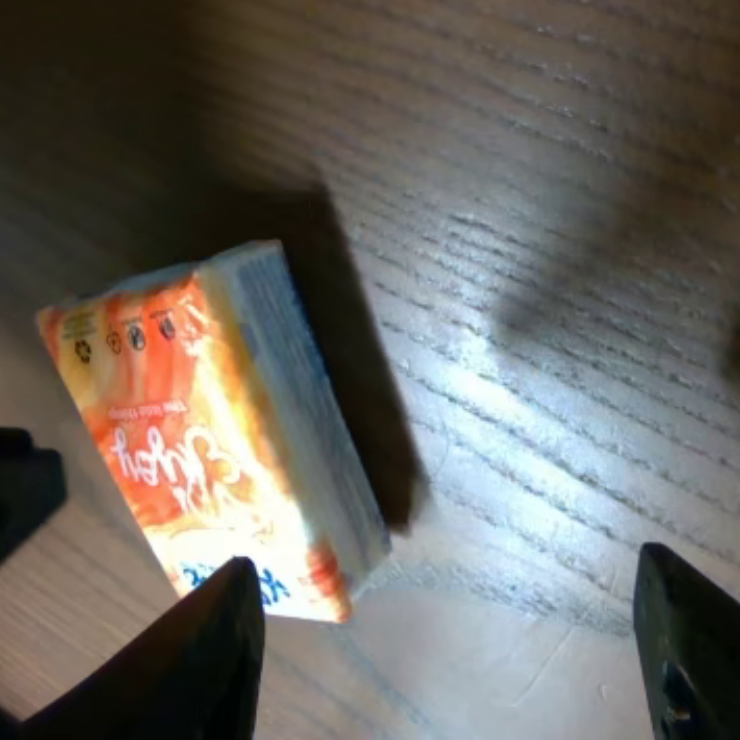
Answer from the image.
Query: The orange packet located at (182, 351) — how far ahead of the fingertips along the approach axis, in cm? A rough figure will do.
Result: About 4 cm
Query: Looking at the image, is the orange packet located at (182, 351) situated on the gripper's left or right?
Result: Left
